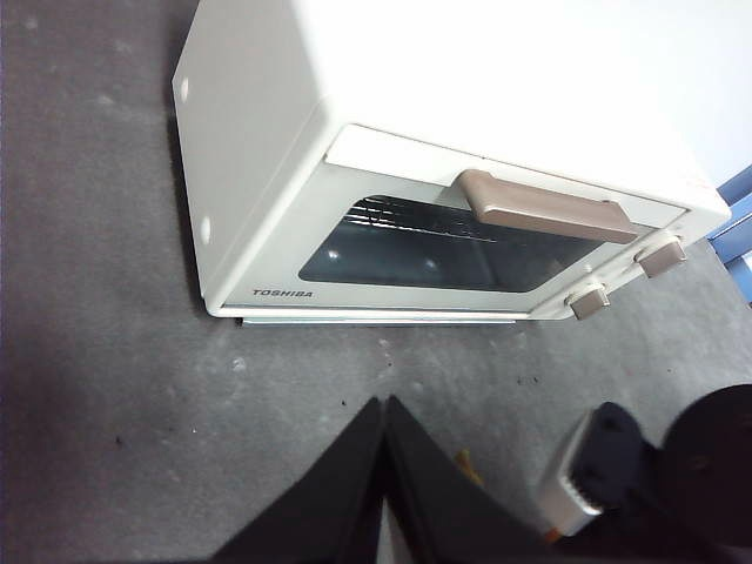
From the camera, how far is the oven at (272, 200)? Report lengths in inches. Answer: roughly 10.1 inches
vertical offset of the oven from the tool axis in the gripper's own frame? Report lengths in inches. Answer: up 0.7 inches
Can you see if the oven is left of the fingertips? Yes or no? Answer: yes
